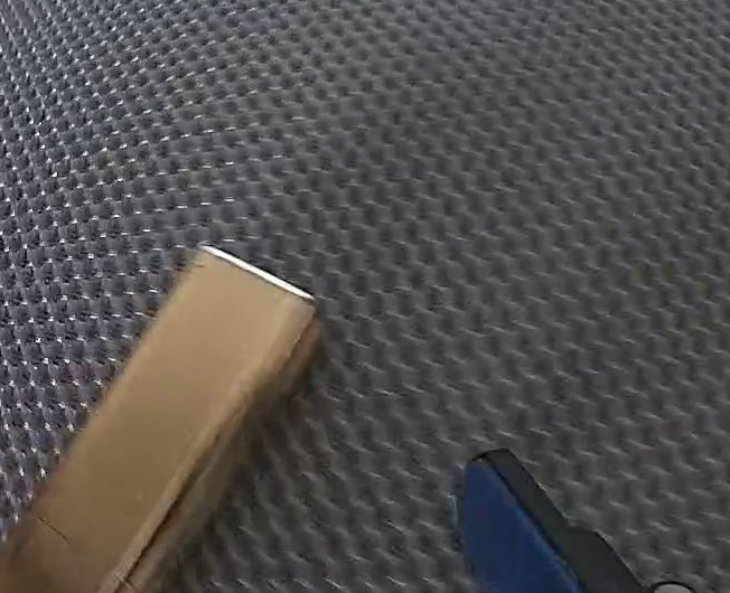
Which of pixel <450, 425> and the grey textured mat located at <514, 59> is the camera farther from?
[1] pixel <450, 425>
[2] the grey textured mat located at <514, 59>
=> [2]
Camera distance of the small gold box located at <159, 448>?
[1] 0.13 metres
[2] 0.09 metres
=> [1]
Pixel <420, 443> is how far from the camera?
[1] 0.23 metres
[2] 0.15 metres
=> [2]
